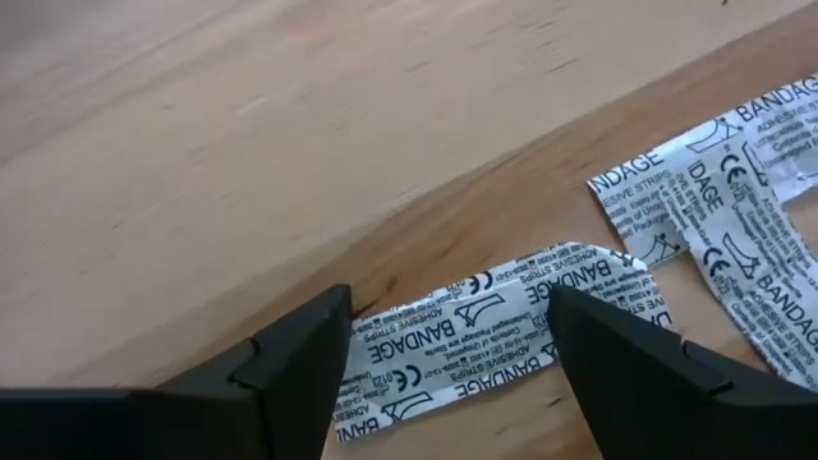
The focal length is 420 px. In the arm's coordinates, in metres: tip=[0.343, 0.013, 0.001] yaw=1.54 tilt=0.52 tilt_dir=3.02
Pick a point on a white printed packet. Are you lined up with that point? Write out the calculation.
White printed packet: pixel (458, 343)
Where the gripper would land: (450, 305)
Offset right in the image ≈ 0.001 m
Offset up in the image ≈ -0.009 m
Image right, in the arm's axes = (cos(yaw), sin(yaw)) = (cos(1.54), sin(1.54)) = (0.031, 1.000)
Image up, in the arm's axes = (-sin(yaw), cos(yaw)) = (-1.000, 0.031)
Move = offset right · image right + offset up · image up = 0.001 · (0.031, 1.000) + (-0.009) · (-1.000, 0.031) = (0.009, 0.001) m
Target = tip + move = (0.343, 0.013) + (0.009, 0.001) = (0.352, 0.014) m
Length of the move = √(0.009² + 0.001²) = 0.009 m
Lined up (within 0.02 m)? 0.009 < 0.02, so yes
